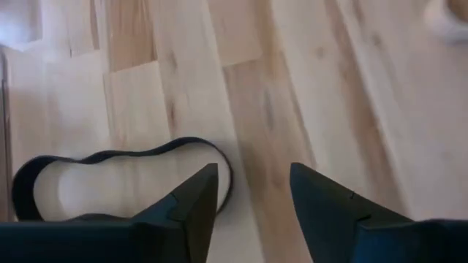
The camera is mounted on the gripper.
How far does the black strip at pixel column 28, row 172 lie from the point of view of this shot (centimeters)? ~16.4 cm
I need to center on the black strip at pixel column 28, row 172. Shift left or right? left
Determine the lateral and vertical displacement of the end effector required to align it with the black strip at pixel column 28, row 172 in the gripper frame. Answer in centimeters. left by 15.5 cm, down by 2.6 cm
